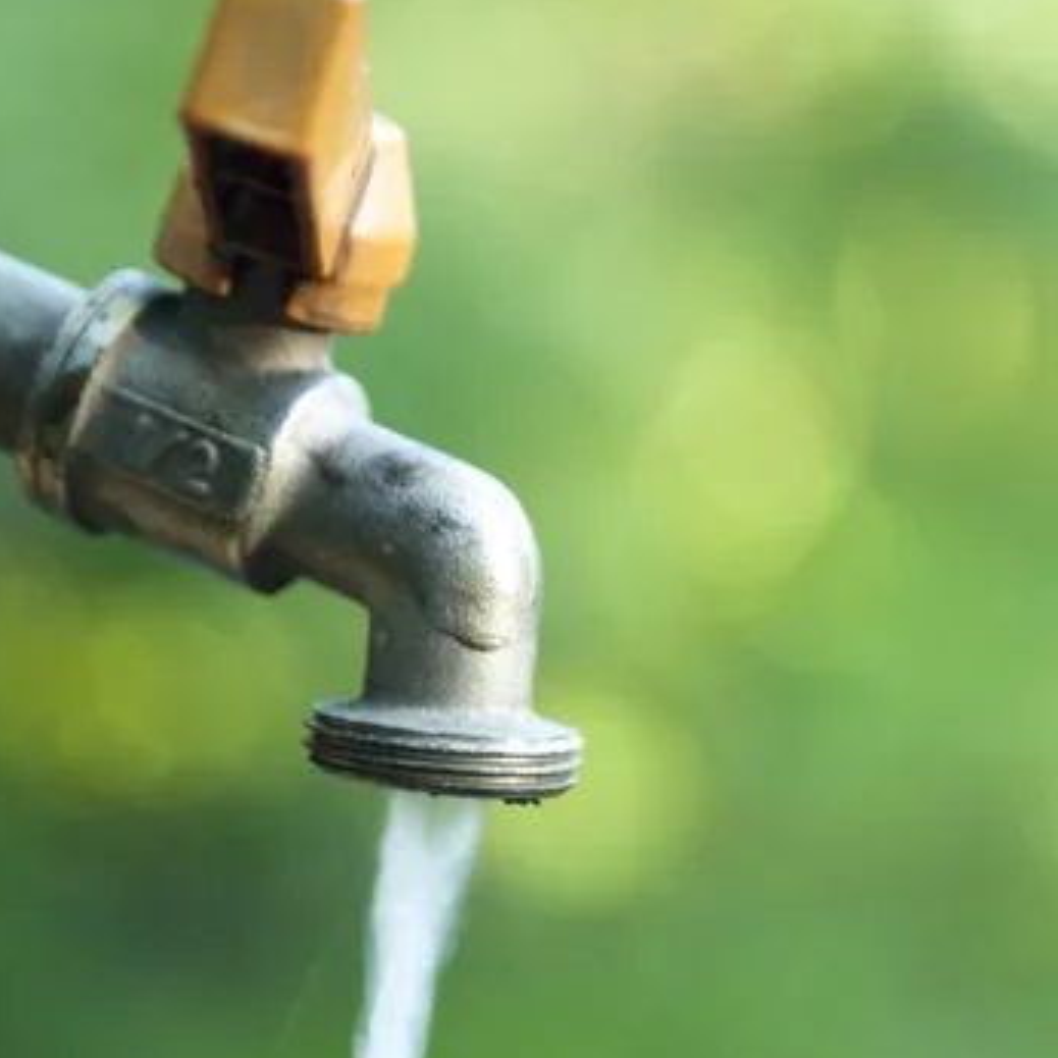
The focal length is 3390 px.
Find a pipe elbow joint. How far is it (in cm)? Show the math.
Pixel: (429, 619)
Edge pixels: (356, 417), (490, 796)
Size in the image = √((490 - 356)² + (796 - 417)²) = 402 px
Physical size ≈ 3.9 cm
Distance from the camera = focal length · physical size / size in the image = 3390 · 3.9 / 402 = 32.9 cm
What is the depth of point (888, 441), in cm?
44.5
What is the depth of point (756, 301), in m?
0.448
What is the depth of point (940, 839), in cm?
44.2
